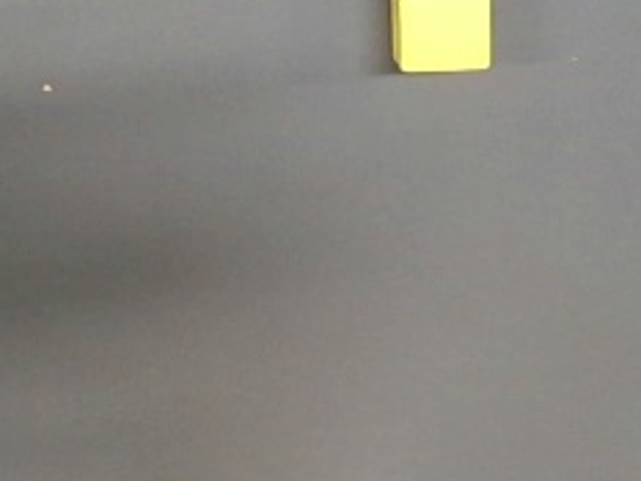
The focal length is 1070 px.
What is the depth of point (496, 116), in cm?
63.5
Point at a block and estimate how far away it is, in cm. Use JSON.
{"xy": [441, 23], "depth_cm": 57.9}
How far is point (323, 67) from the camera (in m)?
0.63
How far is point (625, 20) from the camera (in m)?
0.62
